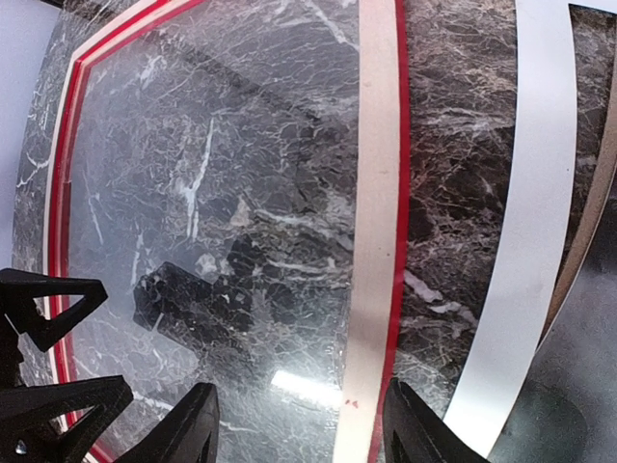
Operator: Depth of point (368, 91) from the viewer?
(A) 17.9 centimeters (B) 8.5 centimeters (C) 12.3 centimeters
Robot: C
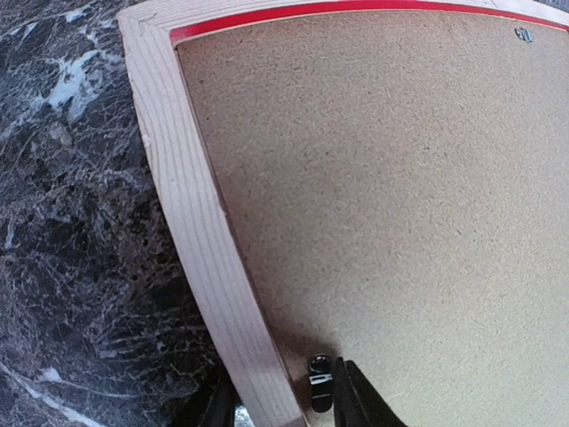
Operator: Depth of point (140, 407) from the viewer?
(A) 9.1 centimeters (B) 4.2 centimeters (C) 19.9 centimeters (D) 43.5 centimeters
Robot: A
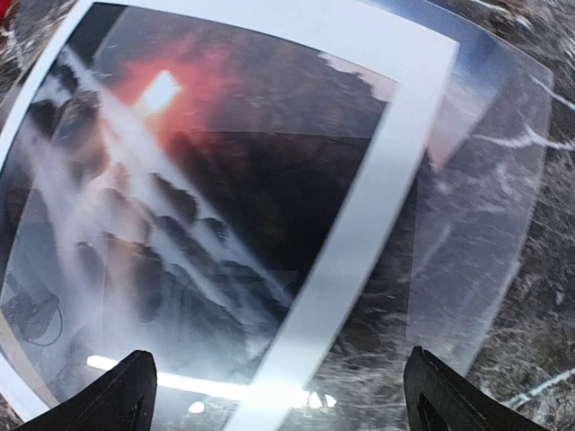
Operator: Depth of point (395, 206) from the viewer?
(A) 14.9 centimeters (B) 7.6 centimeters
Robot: A
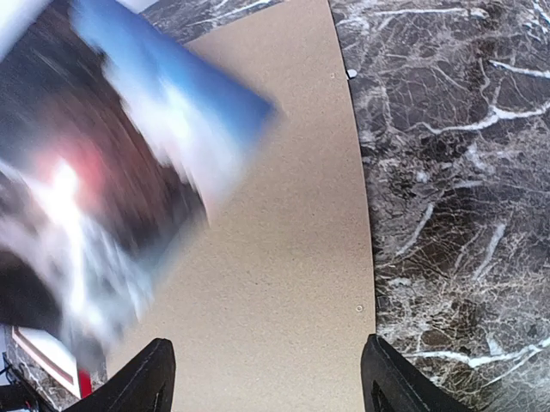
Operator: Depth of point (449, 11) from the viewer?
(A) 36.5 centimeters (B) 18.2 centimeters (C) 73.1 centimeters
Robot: B
